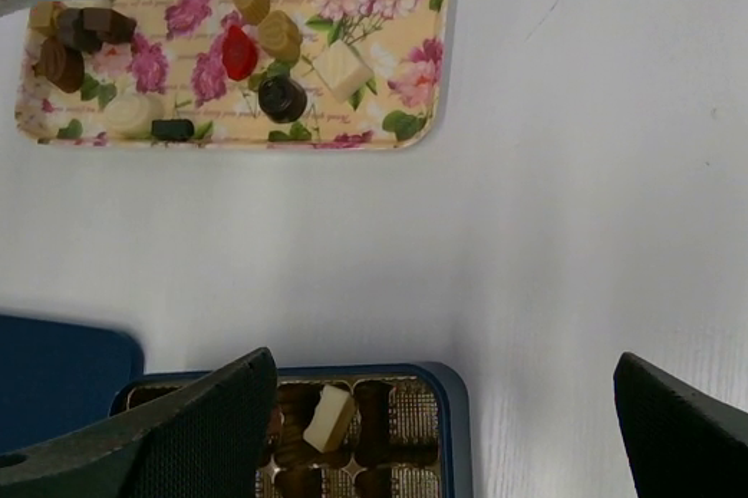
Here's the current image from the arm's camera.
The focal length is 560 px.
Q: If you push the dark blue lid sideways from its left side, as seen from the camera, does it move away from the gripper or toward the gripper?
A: Toward the gripper.
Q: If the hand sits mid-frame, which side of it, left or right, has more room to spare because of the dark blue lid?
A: Right.
